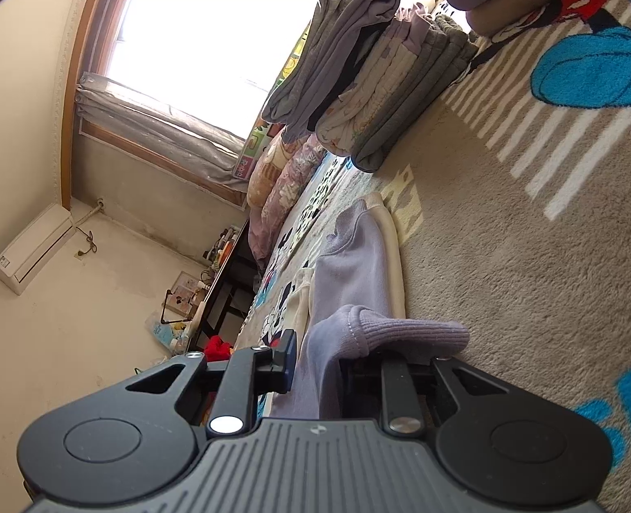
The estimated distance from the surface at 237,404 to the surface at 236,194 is 2.05 meters.
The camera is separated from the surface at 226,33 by 1.34 meters.
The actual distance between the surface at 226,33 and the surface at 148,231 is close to 1.70 meters.
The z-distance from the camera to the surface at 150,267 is 2.20 meters.
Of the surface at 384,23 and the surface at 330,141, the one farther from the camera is the surface at 330,141.
